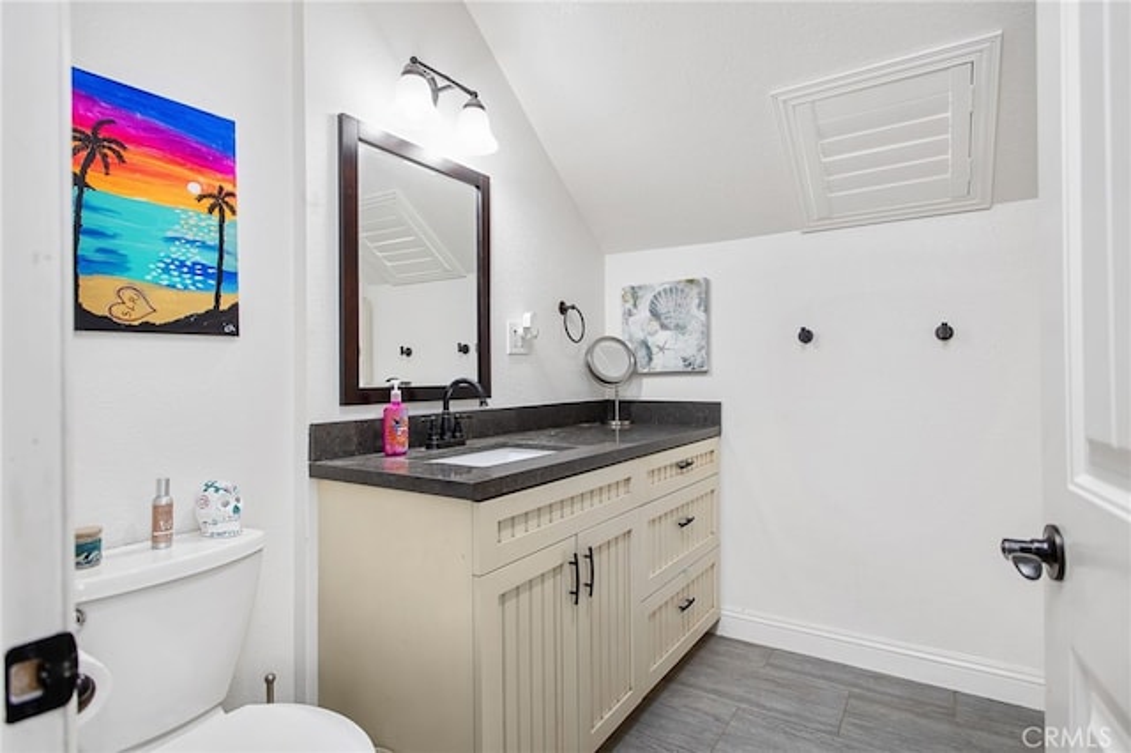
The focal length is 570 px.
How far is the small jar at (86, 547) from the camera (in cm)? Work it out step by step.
Edges: (88, 526), (88, 568)
Actual span ≈ 7.9 cm
Apparent span = 568 − 526 = 42 px
Depth = focal length × actual span / apparent span = 570 × 7.9 / 42 = 107.2 cm
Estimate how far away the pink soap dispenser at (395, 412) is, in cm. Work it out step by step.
Edges: (395, 378), (395, 456)
Actual span ≈ 22.8 cm
Apparent span = 456 − 378 = 78 px
Depth = focal length × actual span / apparent span = 570 × 22.8 / 78 = 166.6 cm
